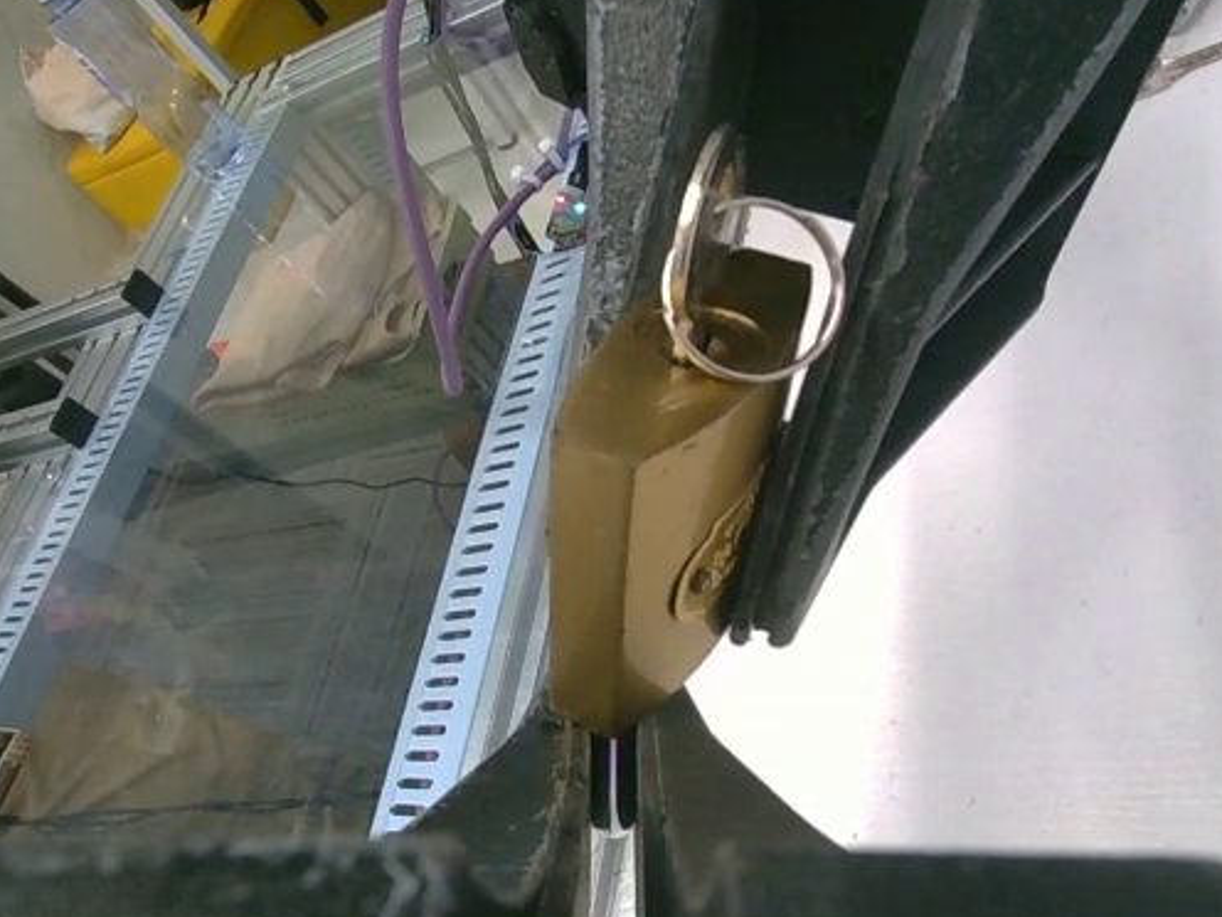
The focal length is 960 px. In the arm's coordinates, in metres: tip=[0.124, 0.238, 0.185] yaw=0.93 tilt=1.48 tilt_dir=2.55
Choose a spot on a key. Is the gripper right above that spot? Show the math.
Key: pixel (1196, 62)
Where the gripper would land: (890, 915)
Offset right in the picture ≈ 0.171 m
Offset up in the picture ≈ 0.305 m
Picture right, in the arm's axes = (cos(yaw), sin(yaw)) = (cos(0.93), sin(0.93)) = (0.598, 0.802)
Picture up, in the arm's axes = (-sin(yaw), cos(yaw)) = (-0.802, 0.598)
Move = offset right × picture right + offset up × picture up = 0.171 × (0.598, 0.802) + 0.305 × (-0.802, 0.598) = (-0.142, 0.320) m
New position = tip + move = (0.124, 0.238) + (-0.142, 0.320) = (-0.018, 0.558) m
Length of the move = √((-0.142)² + 0.320²) = 0.350 m
Lined up (within 0.02 m)? 0.350 ≥ 0.02, so no
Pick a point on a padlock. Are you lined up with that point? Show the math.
Padlock: pixel (659, 444)
Where the gripper would land: (890, 915)
Offset right in the picture ≈ 0.035 m, after correcting for the viewing angle (in raw pixels, the point is left of the landing spot)
Offset up in the picture ≈ -0.012 m, after correcting for the viewing angle (in raw pixels, the point is above the landing spot)
Picture right, in the arm's axes = (cos(yaw), sin(yaw)) = (cos(0.93), sin(0.93)) = (0.598, 0.802)
Picture up, in the arm's axes = (-sin(yaw), cos(yaw)) = (-0.802, 0.598)
Move = offset right × picture right + offset up × picture up = 0.035 × (0.598, 0.802) + (-0.012) × (-0.802, 0.598) = (0.031, 0.021) m
New position = tip + move = (0.124, 0.238) + (0.031, 0.021) = (0.155, 0.259) m
Length of the move = √(0.031² + 0.021²) = 0.037 m
Lined up (within 0.02 m)? 0.037 ≥ 0.02, so no
